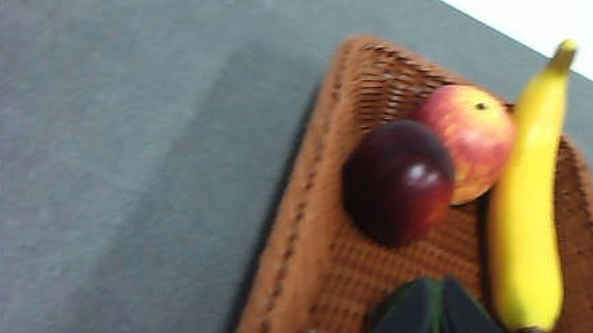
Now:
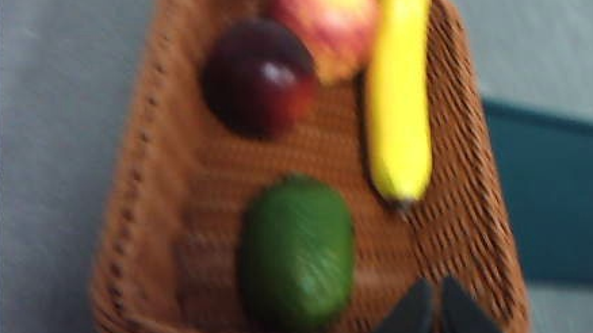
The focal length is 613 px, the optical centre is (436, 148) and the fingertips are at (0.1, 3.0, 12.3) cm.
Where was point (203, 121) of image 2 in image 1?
[336, 217]
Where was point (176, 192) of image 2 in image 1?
[310, 278]
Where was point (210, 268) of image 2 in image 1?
out of view
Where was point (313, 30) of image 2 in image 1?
[454, 143]
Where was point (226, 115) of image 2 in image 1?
[358, 214]
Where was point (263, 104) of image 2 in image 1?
[402, 202]
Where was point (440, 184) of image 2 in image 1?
[570, 326]
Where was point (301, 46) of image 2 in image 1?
[444, 153]
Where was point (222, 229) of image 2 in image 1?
[342, 328]
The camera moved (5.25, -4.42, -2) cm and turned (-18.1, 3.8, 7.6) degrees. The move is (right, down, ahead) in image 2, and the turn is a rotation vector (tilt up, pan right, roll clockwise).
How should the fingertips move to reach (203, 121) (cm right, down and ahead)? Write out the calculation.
Same point in image 1: (336, 217)
Lens distortion: small
Without the rotation = (336, 217) rotated by (18.1, -3.8, -7.6) degrees = (289, 37)
Parallax in x = 289 − 203 = 86 px
Pixels from centre = 289 − 436 = -147 px
Depth = (focal length × move right − pixels from centre × move ahead) ÷ parallax = (613 × 5.25 − (-147) × (-2)) ÷ 86 = (3218.25 − 294) ÷ 86 = 2924.25 ÷ 86 = 34.0 cm
Right of the camera = (x − centre x) × depth ÷ focal length = (203 − 436) × 34.0 ÷ 613 = -12.9 cm
Down from the camera = (y − centre y) × depth ÷ focal length = (121 − 148) × 34.0 ÷ 613 = -1.5 cm
From the fingertips = (right, down, depth) − fingertips = (-12.9, -1.5, 34.0) − (0.1, 3.0, 12.3) = (-13.0, -4.5, 21.7) cm
If I closed now, would that point be between the fingertips? no
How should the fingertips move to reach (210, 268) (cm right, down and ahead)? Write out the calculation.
Same point in image 1: out of view, so can't triangulate
Depth ≈ 30.8 cm
Right of the camera = (x − centre x) × depth ÷ focal length = (210 − 436) × 30.8 ÷ 613 = -11.4 cm
Down from the camera = (y − centre y) × depth ÷ focal length = (268 − 148) × 30.8 ÷ 613 = 6.0 cm
From the fingertips = (right, down, depth) − fingertips = (-11.4, 6.0, 30.8) − (0.1, 3.0, 12.3) = (-11.5, 3.0, 18.5) cm
If I closed now, would that point be between the fingertips? no
